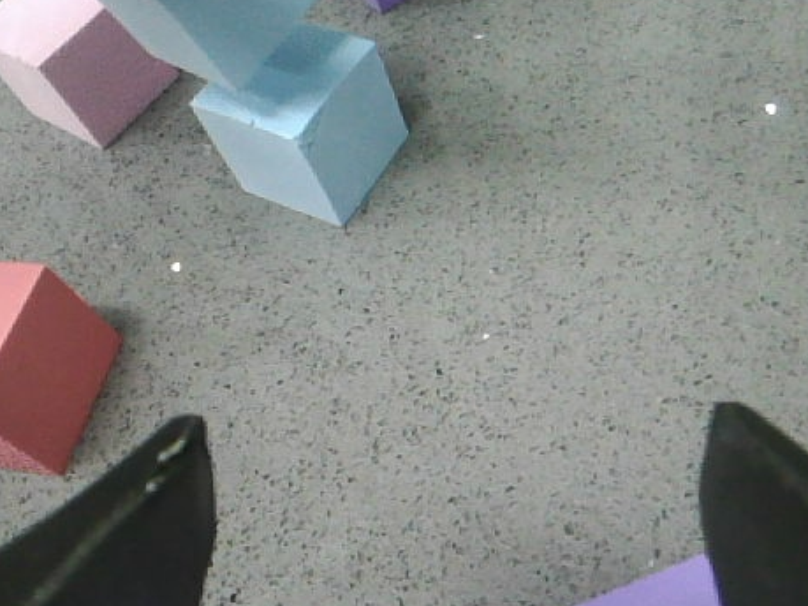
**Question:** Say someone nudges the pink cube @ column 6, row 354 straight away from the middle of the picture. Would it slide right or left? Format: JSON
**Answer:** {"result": "left"}

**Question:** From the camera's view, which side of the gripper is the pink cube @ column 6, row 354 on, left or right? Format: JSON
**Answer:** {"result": "left"}

